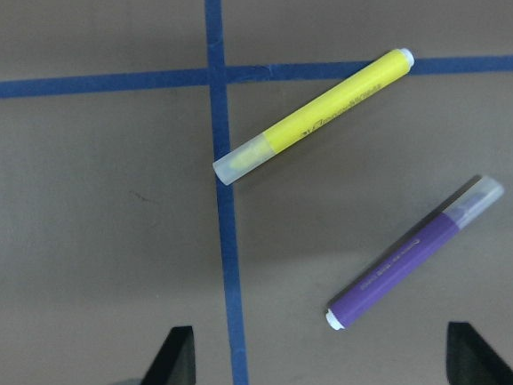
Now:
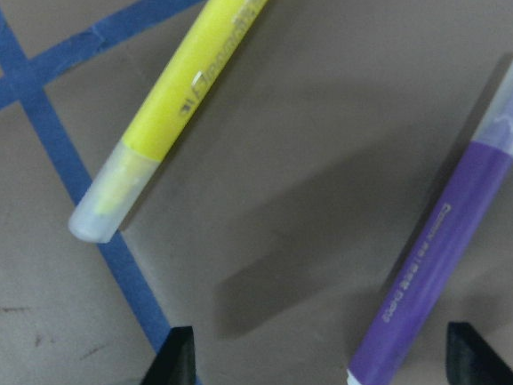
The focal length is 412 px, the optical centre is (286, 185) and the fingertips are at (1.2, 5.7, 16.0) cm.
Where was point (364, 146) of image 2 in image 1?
[385, 192]
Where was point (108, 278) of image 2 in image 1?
[213, 205]
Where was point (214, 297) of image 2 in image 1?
[269, 241]
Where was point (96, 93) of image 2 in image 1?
[254, 101]
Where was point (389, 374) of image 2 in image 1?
[354, 319]
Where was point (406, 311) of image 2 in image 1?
[375, 288]
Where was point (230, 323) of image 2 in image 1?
[271, 258]
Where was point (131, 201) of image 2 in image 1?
[251, 168]
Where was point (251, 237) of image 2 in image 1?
[303, 215]
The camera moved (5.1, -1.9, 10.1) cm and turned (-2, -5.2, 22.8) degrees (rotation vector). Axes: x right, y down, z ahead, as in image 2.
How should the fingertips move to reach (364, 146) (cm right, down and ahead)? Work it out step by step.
Match in image 1: (385, 192)
Lens distortion: small
Corrected for the turn = (385, 192) rotated by (2, 5.2, -22.8) degrees = (417, 130)
Parallax in x = 417 - 364 = 53 px
Pixels from centre = 417 - 286 = 131 px
Depth = (focal length × move right - pixels from centre × move ahead) / parallax = (412 × 5.1 - 131 × 10.1) / 53 = (2101.2 - 1323.1) / 53 = 778.1 / 53 = 14.7 cm
Right of the camera = (x - centre x) × depth / focal length = (364 - 286) × 14.7 / 412 = 2.8 cm
Down from the camera = (y - centre y) × depth / focal length = (146 - 185) × 14.7 / 412 = -1.4 cm
Offset = (right, down, depth) - fingertips = (2.8, -1.4, 14.7) - (1.2, 5.7, 16.0) = (1.6, -7.1, -1.3) cm
If I closed now, would that point be between the fingertips? no
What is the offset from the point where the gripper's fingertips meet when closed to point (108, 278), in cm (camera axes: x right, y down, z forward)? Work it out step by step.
Match in image 1: (213, 205)
Lens distortion: small
Corrected for the turn = (213, 205) rotated by (2, 5.2, -22.8) degrees = (261, 210)
Parallax in x = 261 - 108 = 153 px
Pixels from centre = 261 - 286 = -25 px
Depth = (focal length × move right - pixels from centre × move ahead) / parallax = (412 × 5.1 - (-25) × 10.1) / 153 = (2101.2 - (-252.5)) / 153 = 2353.7 / 153 = 15.4 cm
Right of the camera = (x - centre x) × depth / focal length = (108 - 286) × 15.4 / 412 = -6.7 cm
Down from the camera = (y - centre y) × depth / focal length = (278 - 185) × 15.4 / 412 = 3.5 cm
Offset = (right, down, depth) - fingertips = (-6.7, 3.5, 15.4) - (1.2, 5.7, 16.0) = (-7.9, -2.2, -0.6) cm
If I closed now, would that point be between the fingertips? no
